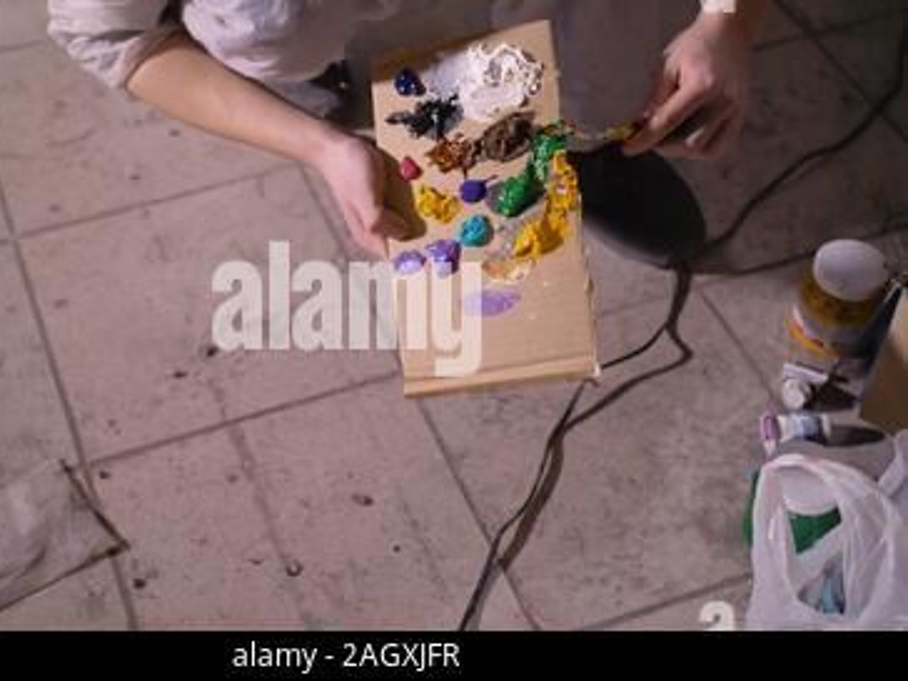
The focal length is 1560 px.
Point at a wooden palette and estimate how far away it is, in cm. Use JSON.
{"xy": [552, 278], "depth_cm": 156.2}
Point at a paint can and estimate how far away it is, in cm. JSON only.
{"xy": [839, 298], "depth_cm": 181.5}
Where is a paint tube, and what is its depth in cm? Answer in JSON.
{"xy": [794, 430], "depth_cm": 179.1}
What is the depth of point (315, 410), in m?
1.895
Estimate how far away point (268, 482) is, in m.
1.845
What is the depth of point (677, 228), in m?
1.968
